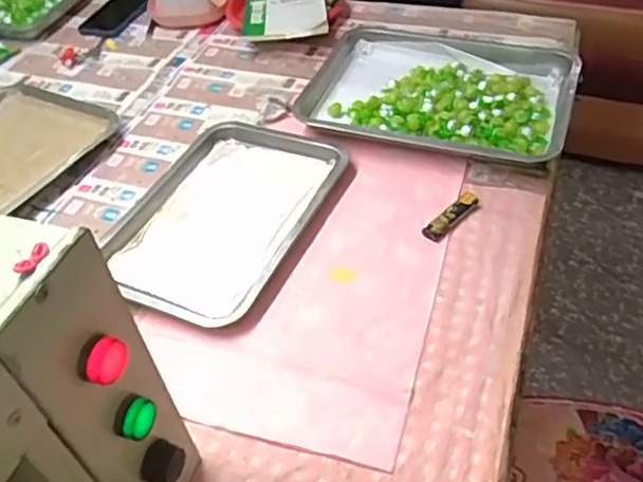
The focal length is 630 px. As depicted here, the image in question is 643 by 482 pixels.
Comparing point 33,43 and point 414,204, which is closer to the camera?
point 414,204

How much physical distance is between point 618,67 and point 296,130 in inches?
40.02

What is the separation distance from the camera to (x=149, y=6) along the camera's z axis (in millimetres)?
1092

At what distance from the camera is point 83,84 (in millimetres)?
990

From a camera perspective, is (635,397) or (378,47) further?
(635,397)

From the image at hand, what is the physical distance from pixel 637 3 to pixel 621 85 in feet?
0.63

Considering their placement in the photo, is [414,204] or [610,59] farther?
[610,59]

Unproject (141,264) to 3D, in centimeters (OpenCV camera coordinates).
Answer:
(-20.3, 2.7, 71.6)

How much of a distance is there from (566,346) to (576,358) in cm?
3.5

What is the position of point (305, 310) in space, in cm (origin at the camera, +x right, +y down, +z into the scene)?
(-1.7, 7.1, 65.4)

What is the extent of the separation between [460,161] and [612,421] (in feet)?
1.27

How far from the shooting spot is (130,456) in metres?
0.46

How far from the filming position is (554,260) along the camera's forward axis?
1.56 metres

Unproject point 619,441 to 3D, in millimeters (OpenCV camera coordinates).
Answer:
(373, 251, 797)

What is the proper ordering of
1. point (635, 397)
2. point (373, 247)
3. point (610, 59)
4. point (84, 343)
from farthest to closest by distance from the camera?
point (610, 59), point (635, 397), point (373, 247), point (84, 343)

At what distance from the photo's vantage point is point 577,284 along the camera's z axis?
149.1 centimetres

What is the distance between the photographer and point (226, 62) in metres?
1.01

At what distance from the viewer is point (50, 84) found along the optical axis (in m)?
0.99

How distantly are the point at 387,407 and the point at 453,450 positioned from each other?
6.7 cm

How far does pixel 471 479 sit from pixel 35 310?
364mm

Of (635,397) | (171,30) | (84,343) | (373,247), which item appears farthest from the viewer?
(635,397)

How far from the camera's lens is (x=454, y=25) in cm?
102.5

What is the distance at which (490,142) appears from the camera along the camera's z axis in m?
0.78
